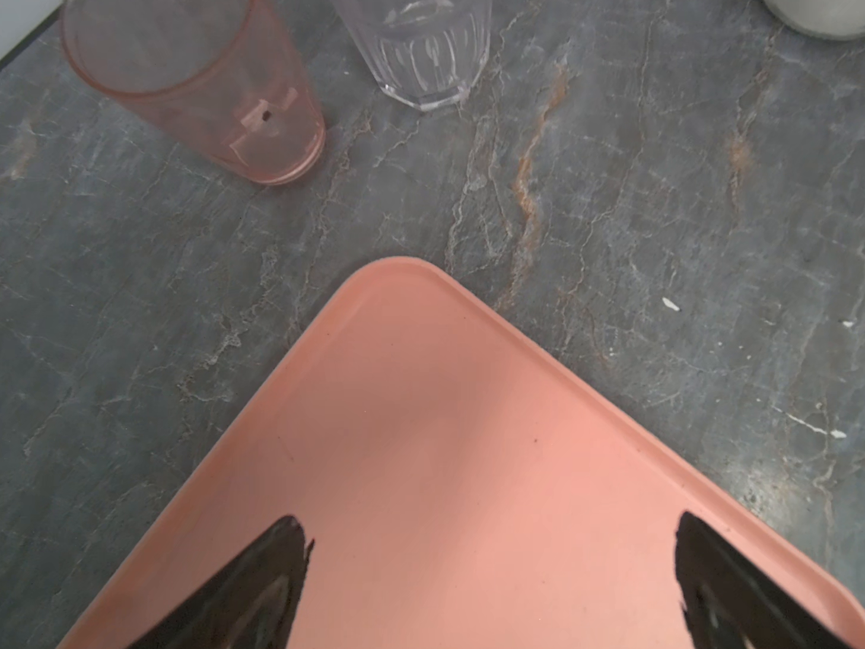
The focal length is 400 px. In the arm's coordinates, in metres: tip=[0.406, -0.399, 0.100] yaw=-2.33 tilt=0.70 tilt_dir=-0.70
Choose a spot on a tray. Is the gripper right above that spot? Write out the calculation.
Tray: pixel (489, 504)
Spot straight below the gripper: (498, 476)
Gap right in the image ≈ -0.004 m
Gap up in the image ≈ -0.011 m
Image right, in the arm's axes = (cos(yaw), sin(yaw)) = (cos(-2.33), sin(-2.33)) = (-0.688, -0.725)
Image up, in the arm's axes = (-sin(yaw), cos(yaw)) = (0.725, -0.688)
Move = gap right · image right + gap up · image up = -0.004 · (-0.688, -0.725) + (-0.011) · (0.725, -0.688) = (-0.005, 0.010) m
New position = tip + move = (0.406, -0.399) + (-0.005, 0.010) = (0.401, -0.389) m
Length of the move = √((-0.005)² + 0.010²) = 0.011 m
Lined up (within 0.02 m)? 0.011 < 0.02, so yes
